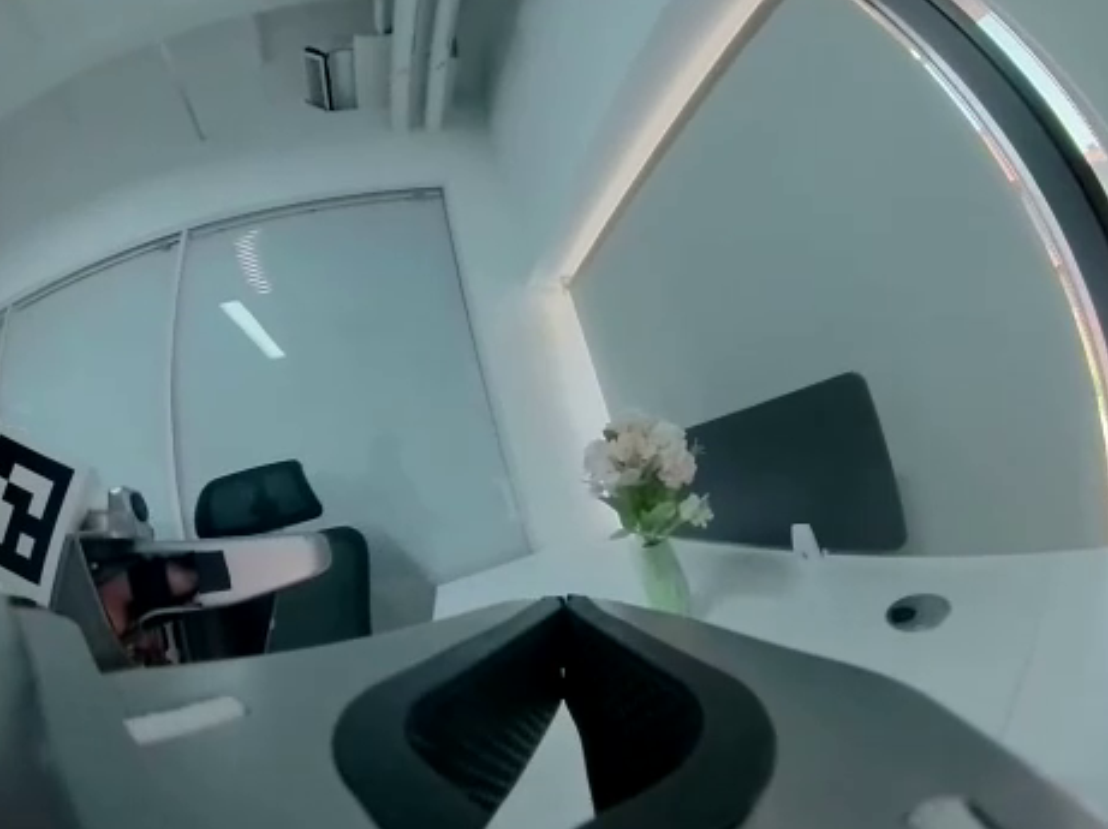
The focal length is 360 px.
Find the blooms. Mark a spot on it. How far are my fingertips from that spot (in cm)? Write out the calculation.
Where the fingertips would meet: pixel (558, 592), depth: about 10.7 cm
Blooms: pixel (642, 460), depth: about 36.6 cm
Ahead = object depth - fingertip depth = 36.6 - 10.7 = 25.9 cm
Right of the fingertips: about 7.0 cm
Down from the fingertips: about -1.3 cm
Total distance = sqrt(ahead^2 + right^2 + down^2) = sqrt(25.9^2 + 7.0^2 + (-1.3)^2) = 26.9 cm
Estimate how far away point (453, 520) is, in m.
1.157
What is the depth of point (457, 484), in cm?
118.9
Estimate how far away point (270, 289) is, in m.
1.069
